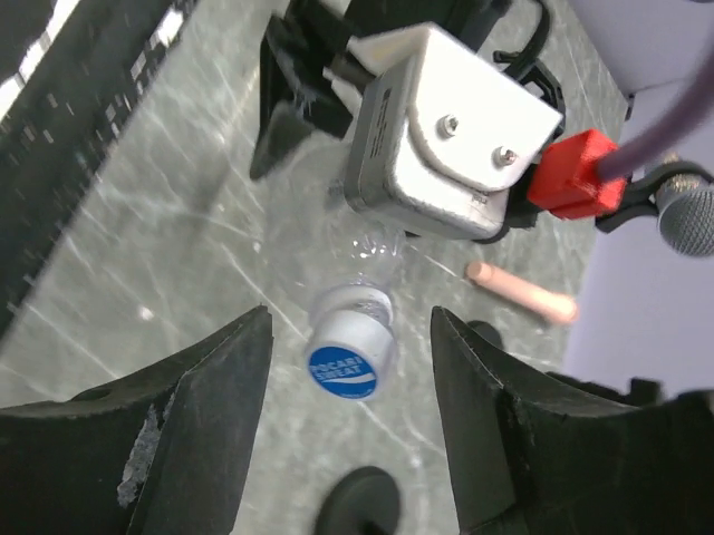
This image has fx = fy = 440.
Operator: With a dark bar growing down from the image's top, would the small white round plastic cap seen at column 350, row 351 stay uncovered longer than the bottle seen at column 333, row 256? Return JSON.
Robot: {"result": "yes"}
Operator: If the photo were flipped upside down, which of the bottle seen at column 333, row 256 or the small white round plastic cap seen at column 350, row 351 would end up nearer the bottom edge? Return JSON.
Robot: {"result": "the bottle"}
